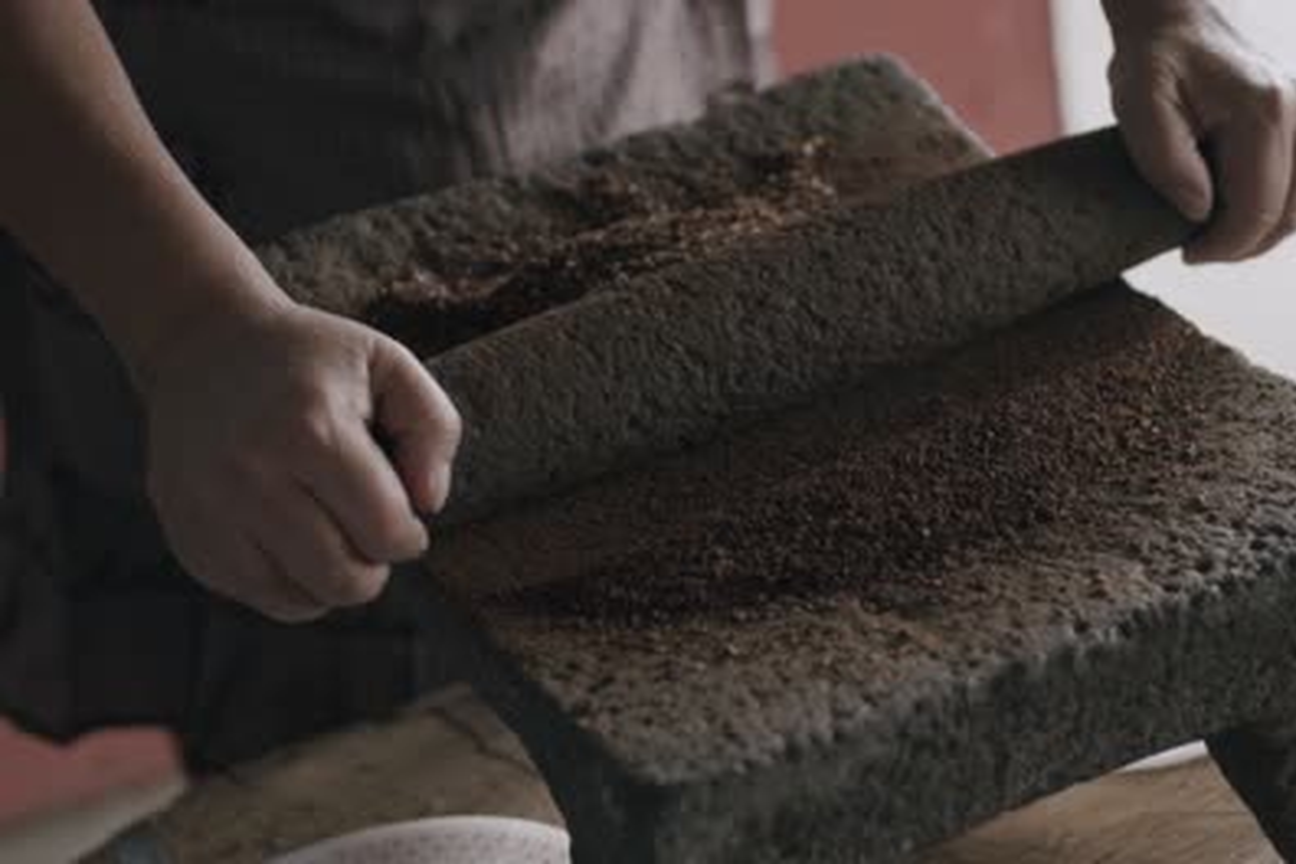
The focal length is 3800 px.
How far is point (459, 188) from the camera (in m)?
1.53
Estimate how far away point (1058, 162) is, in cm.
144.7
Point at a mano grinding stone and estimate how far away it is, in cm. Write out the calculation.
Location: (790, 309)
Edge pixels: (469, 427), (1143, 184)
Span in the image = sqrt((1143 - 469)^2 + (427 - 184)^2) = 716 px
Actual span: about 26.0 cm
Distance from the camera = focal length * actual span / span in the image = 3800 * 26.0 / 716 = 138.0 cm
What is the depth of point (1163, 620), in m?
1.23
